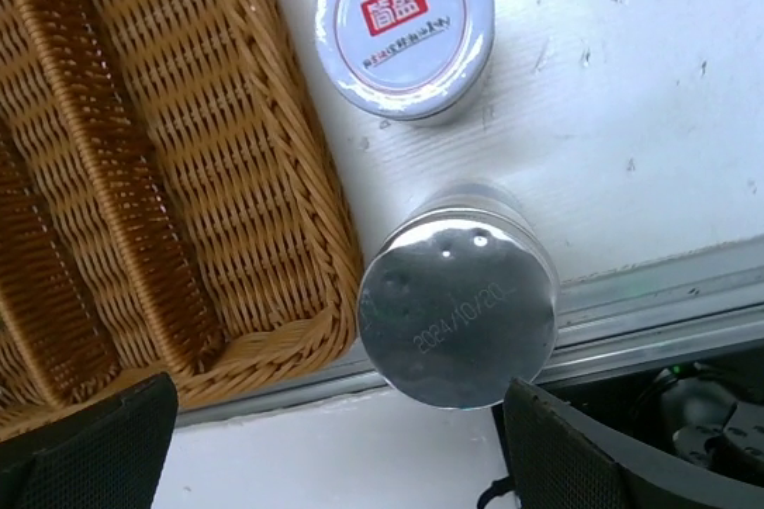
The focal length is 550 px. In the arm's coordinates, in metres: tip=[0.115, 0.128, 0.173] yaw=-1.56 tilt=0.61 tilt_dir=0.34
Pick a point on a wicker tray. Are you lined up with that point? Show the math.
Wicker tray: at (148, 110)
Spot straight below the gripper: (417, 270)
Gap right in the picture ≈ -0.148 m
Gap up in the picture ≈ 0.082 m
Picture right, in the arm's axes = (cos(yaw), sin(yaw)) = (cos(-1.56), sin(-1.56)) = (0.011, -1.000)
Picture up, in the arm's axes = (-sin(yaw), cos(yaw)) = (1.000, 0.011)
Move = gap right × picture right + gap up × picture up = -0.148 × (0.011, -1.000) + 0.082 × (1.000, 0.011) = (0.080, 0.149) m
New position = tip + move = (0.115, 0.128) + (0.080, 0.149) = (0.195, 0.277) m
Distance to move = √(0.080² + 0.149²) = 0.169 m
Lined up (within 0.02 m)? 0.169 ≥ 0.02, so no
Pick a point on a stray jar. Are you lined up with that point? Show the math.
Stray jar: at (405, 49)
Spot straight below the gripper: (417, 270)
Gap right in the picture ≈ 0.005 m (measured parallel to the ground, though from here the point appears left of the landing spot)
Gap up in the picture ≈ 0.093 m
Picture right, in the arm's axes = (cos(yaw), sin(yaw)) = (cos(-1.56), sin(-1.56)) = (0.011, -1.000)
Picture up, in the arm's axes = (-sin(yaw), cos(yaw)) = (1.000, 0.011)
Move = gap right × picture right + gap up × picture up = 0.005 × (0.011, -1.000) + 0.093 × (1.000, 0.011) = (0.093, -0.004) m
New position = tip + move = (0.115, 0.128) + (0.093, -0.004) = (0.208, 0.124) m
Distance to move = √(0.093² + (-0.004)²) = 0.093 m
Lined up (within 0.02 m)? 0.093 ≥ 0.02, so no
